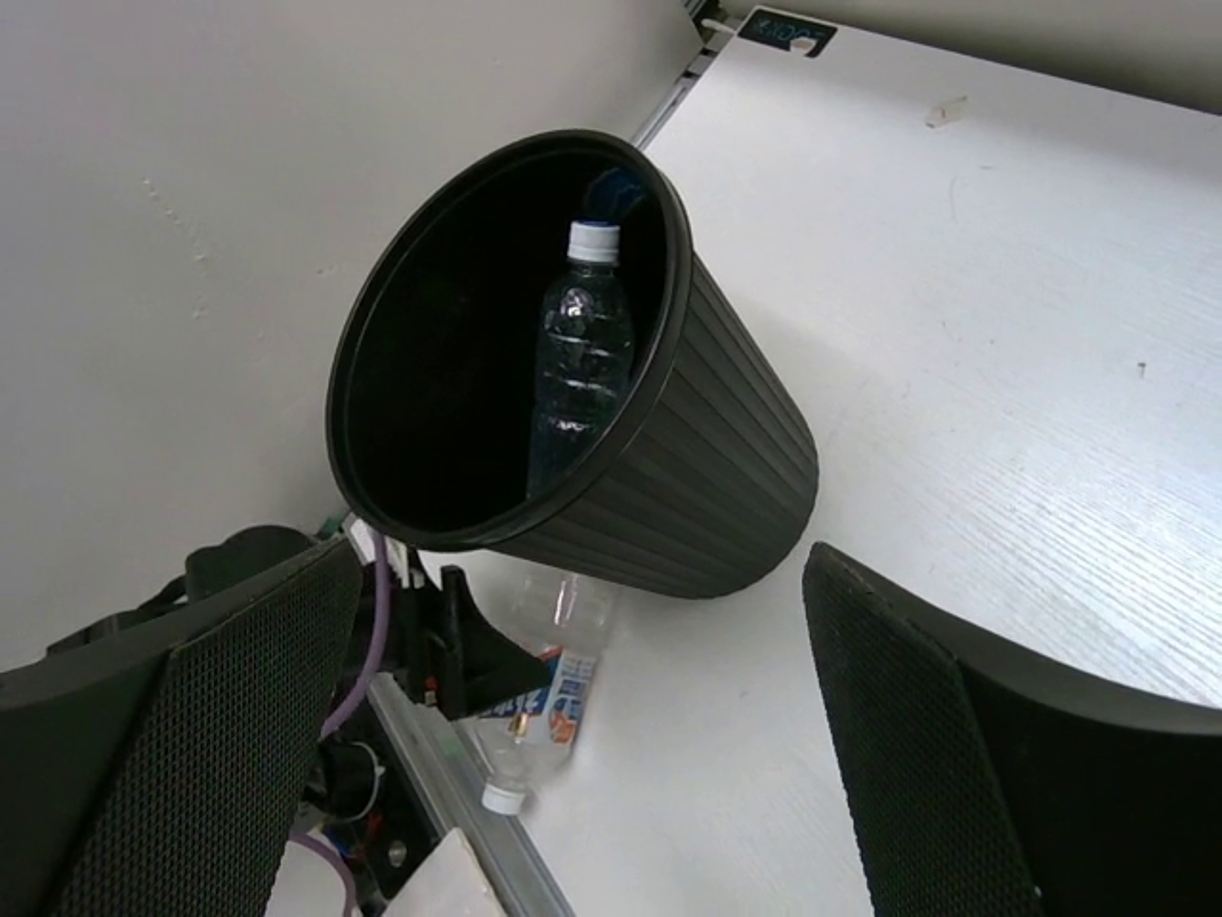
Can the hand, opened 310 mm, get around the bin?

yep

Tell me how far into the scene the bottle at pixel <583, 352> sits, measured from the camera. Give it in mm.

approx. 458 mm

